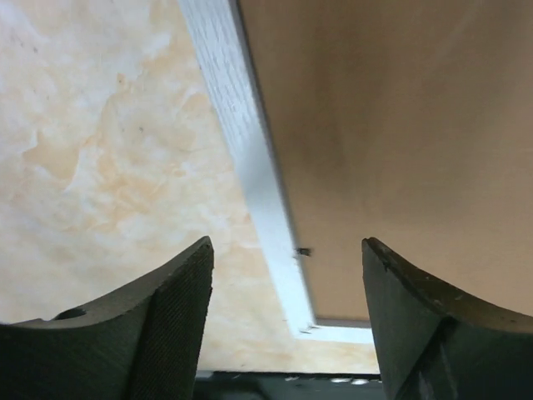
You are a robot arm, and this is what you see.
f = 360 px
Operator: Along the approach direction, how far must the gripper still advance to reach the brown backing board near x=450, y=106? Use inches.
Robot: About 1.3in, forward only.
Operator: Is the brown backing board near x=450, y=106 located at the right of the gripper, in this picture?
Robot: Yep
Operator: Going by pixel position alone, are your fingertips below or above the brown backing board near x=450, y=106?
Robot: In the image, the fingertips are below the brown backing board near x=450, y=106.
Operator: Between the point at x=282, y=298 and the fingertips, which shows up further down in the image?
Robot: The point at x=282, y=298 is further down in the image.
